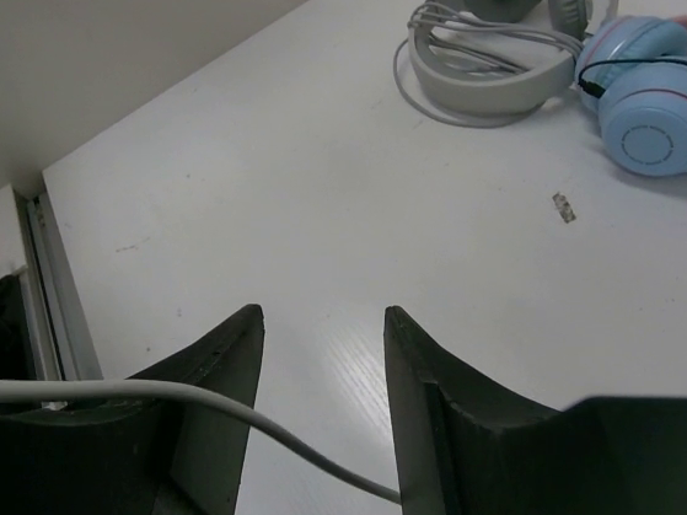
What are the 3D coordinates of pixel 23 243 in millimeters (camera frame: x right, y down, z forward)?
(-378, -16, 562)

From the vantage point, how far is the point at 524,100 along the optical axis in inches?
16.83

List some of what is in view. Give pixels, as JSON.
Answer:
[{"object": "thin white cable", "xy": [258, 422]}]

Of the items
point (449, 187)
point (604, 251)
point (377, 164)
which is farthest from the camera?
point (377, 164)

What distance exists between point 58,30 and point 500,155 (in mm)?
546

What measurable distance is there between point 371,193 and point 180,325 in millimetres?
208

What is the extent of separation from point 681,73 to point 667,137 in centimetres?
4.2

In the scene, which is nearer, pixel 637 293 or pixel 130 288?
pixel 637 293

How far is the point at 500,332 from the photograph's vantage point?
333 mm

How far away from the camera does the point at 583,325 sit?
31.9 cm

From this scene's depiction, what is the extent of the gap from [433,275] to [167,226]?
29.1cm

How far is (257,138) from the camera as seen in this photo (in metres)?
0.552

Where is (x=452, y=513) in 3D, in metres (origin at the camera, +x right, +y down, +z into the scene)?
(0.014, 0.034, 0.064)

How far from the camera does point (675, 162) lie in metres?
0.334

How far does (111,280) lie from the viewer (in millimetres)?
484

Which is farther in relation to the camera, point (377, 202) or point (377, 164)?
point (377, 164)

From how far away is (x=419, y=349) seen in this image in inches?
4.11

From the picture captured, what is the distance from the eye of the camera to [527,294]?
34.3 cm
